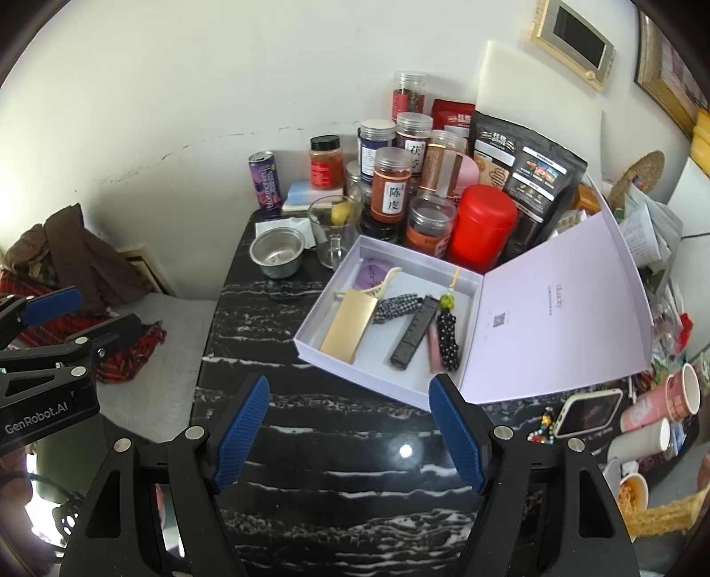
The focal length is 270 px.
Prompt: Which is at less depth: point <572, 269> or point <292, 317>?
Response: point <572, 269>

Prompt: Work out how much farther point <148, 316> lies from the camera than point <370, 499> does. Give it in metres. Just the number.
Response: 0.464

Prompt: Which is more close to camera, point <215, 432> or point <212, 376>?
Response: point <215, 432>

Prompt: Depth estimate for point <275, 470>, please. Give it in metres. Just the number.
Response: 0.298

